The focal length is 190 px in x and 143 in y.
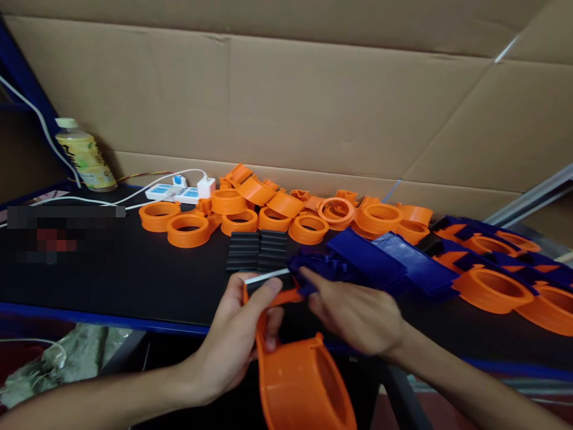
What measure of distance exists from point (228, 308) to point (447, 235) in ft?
1.96

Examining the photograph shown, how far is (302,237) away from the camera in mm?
413

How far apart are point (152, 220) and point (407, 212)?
569 mm

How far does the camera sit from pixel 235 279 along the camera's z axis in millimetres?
237

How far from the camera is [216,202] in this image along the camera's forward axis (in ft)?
1.26

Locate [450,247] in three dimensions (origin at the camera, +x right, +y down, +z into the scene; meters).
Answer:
(0.312, 0.083, 0.420)

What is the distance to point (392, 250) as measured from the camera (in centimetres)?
38.7

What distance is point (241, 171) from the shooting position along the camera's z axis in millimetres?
444

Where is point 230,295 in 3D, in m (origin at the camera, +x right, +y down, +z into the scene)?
(-0.064, 0.118, 0.210)

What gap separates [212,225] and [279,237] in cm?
15.1

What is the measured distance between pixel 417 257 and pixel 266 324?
0.972 feet

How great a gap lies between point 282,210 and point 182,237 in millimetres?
208

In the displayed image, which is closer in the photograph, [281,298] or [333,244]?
[281,298]

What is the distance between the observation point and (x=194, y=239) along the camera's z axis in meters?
0.34

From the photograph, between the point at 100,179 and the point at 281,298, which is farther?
the point at 100,179

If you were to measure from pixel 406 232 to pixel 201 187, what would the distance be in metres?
0.49

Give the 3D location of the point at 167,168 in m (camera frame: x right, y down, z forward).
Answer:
(-0.312, -0.162, 0.459)

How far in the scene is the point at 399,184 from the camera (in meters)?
0.52

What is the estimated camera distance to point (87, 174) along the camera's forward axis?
37.6 centimetres

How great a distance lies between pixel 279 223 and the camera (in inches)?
16.15
